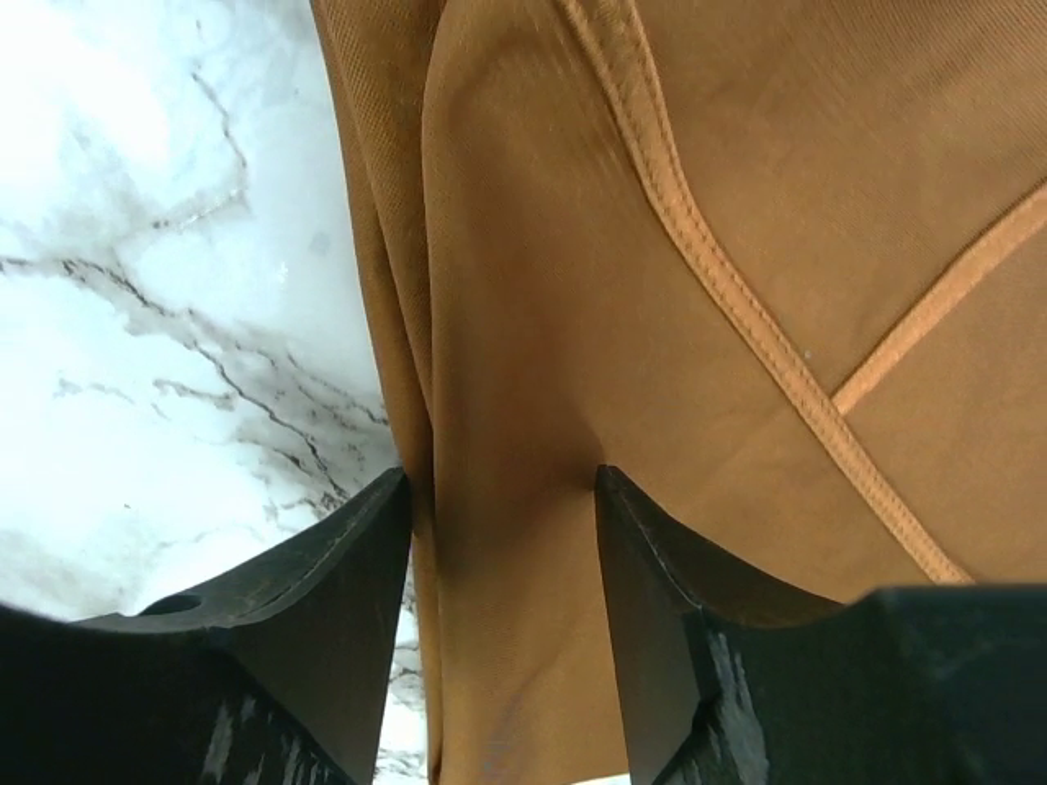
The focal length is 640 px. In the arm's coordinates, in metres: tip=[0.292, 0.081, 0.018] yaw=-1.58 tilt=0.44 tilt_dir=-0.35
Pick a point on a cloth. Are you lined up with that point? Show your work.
Cloth: pixel (714, 249)
Spot straight below the gripper: (501, 480)
Offset right in the picture: about 0.046 m
Offset up in the picture: about 0.051 m
Picture right, in the arm's axes = (cos(yaw), sin(yaw)) = (cos(-1.58), sin(-1.58)) = (-0.009, -1.000)
Picture up, in the arm's axes = (-sin(yaw), cos(yaw)) = (1.000, -0.009)
Move = offset right * picture right + offset up * picture up = 0.046 * (-0.009, -1.000) + 0.051 * (1.000, -0.009) = (0.051, -0.046) m
New position = tip + move = (0.292, 0.081) + (0.051, -0.046) = (0.343, 0.035) m
Distance to move = sqrt(0.051^2 + (-0.046)^2) = 0.069 m
Lined up (within 0.02 m)? 0.069 >= 0.02, so no
